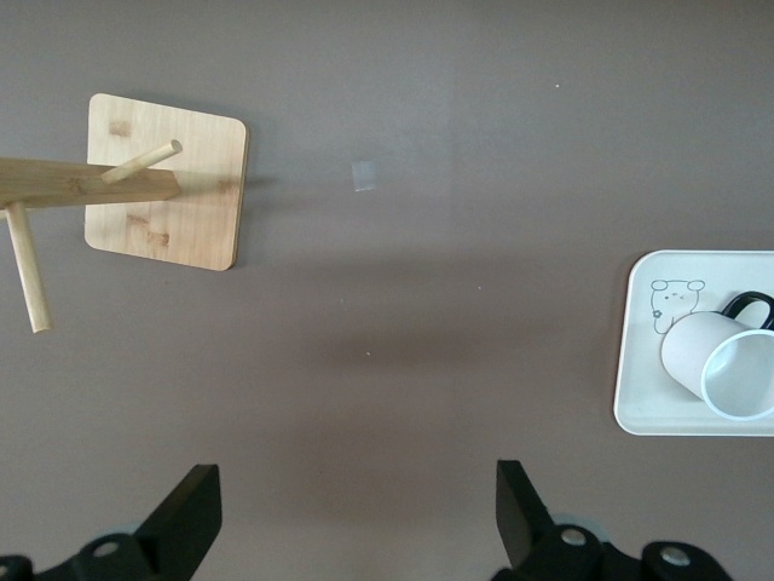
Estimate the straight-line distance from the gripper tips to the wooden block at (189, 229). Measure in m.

roughly 0.417 metres

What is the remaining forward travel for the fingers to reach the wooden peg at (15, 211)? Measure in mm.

roughly 125 millimetres

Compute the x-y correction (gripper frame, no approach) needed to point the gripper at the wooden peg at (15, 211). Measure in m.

0.217 metres left, 0.103 metres up

